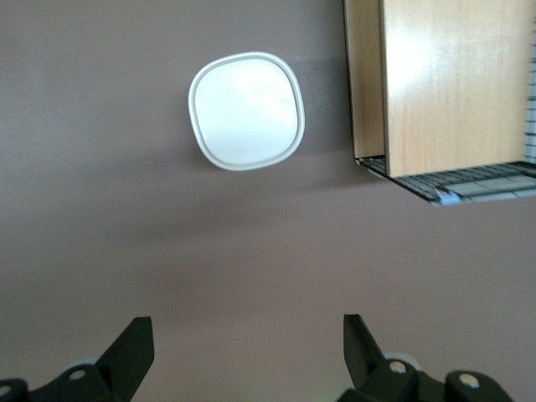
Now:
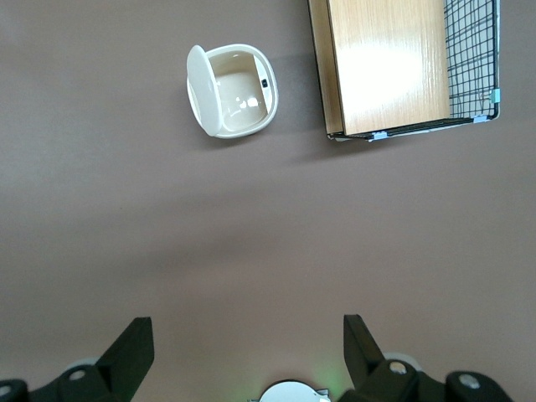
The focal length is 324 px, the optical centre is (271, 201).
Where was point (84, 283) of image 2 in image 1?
[61, 315]
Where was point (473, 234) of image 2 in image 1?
[510, 275]
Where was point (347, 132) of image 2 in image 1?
[392, 173]
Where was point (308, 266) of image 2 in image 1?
[321, 305]
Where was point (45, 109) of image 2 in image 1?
[11, 112]
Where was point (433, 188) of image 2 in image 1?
[470, 223]
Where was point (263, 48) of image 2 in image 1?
[284, 52]
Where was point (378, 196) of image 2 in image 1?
[408, 230]
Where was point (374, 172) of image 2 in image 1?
[405, 203]
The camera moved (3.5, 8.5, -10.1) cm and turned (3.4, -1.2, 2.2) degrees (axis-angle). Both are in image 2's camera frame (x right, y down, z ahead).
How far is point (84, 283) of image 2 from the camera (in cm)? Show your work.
Match in image 1: (61, 315)
Lens distortion: small
With the camera's turn undone = (61, 315) rotated by (-3.4, 1.2, -2.2) degrees = (71, 343)
Disparity in y = 343 - 283 = 60 px
Pixels from centre = 343 - 201 = 142 px
Depth = (focal length * move down - pixels from centre * move ahead) / disparity = (324 * 8.5 - 142 * (-10.1)) / 60 = (2754 - (-1434.2)) / 60 = 4188.2 / 60 = 69.8 cm
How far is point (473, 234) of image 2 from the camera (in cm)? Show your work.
Match in image 1: (510, 275)
Lens distortion: small
With the camera's turn undone = (510, 275) rotated by (-3.4, 1.2, -2.2) degrees = (527, 287)
Disparity in x = 527 - 473 = 54 px
Pixels from centre = 527 - 271 = 256 px
Depth = (focal length * move right - pixels from centre * move ahead) / disparity = (324 * 3.5 - 256 * (-10.1)) / 54 = (1134 - (-2585.6)) / 54 = 3719.6 / 54 = 68.9 cm
